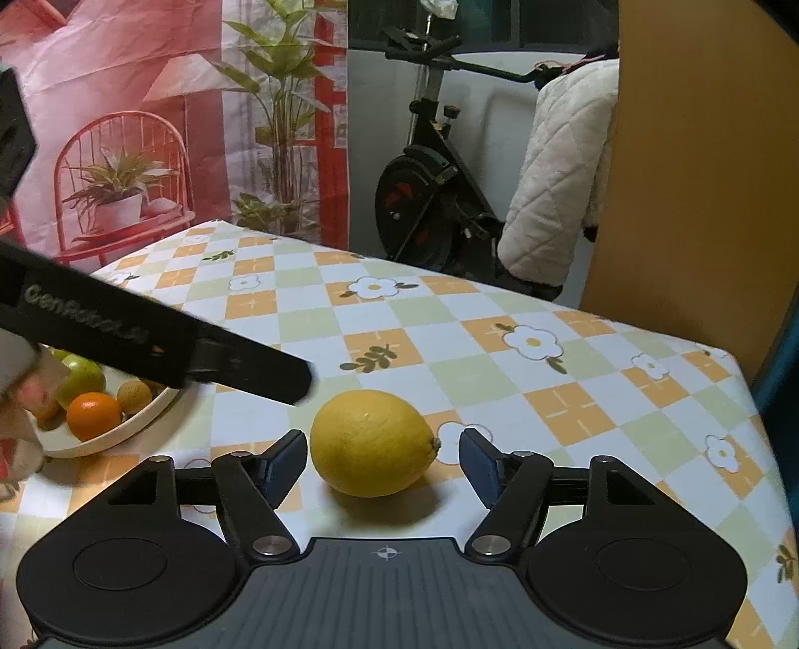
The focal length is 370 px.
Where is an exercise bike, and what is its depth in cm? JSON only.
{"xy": [437, 221], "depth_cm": 119.2}
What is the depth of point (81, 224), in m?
0.729
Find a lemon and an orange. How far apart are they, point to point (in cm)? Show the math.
Lemon: at (373, 445), depth ≈ 16.7 cm
Orange: at (93, 413), depth ≈ 19.0 cm
Gap in the image plane ≈ 19.0 cm
Depth gap = 19.0 - 16.7 = 2.3 cm
Distance = sqrt(gap in the image plane^2 + depth gap^2) = sqrt(19.0^2 + 2.3^2) = 19.1 cm
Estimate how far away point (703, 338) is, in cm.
35.7
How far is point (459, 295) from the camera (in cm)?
39.7
